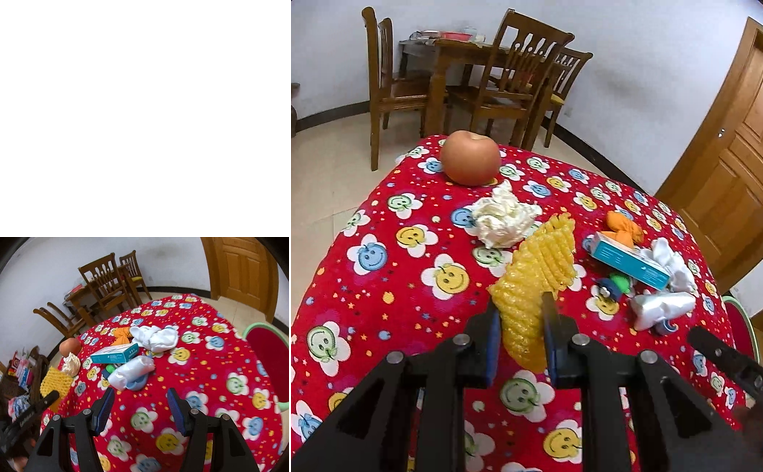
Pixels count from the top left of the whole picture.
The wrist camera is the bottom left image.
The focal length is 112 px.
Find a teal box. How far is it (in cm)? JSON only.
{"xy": [115, 355], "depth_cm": 18.2}
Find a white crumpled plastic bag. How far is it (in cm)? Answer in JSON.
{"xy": [131, 370], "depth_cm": 15.4}
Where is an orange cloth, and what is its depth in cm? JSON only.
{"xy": [122, 335], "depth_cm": 24.8}
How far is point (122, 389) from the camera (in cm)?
17.7
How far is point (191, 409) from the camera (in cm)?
7.5
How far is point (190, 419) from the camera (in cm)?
6.8
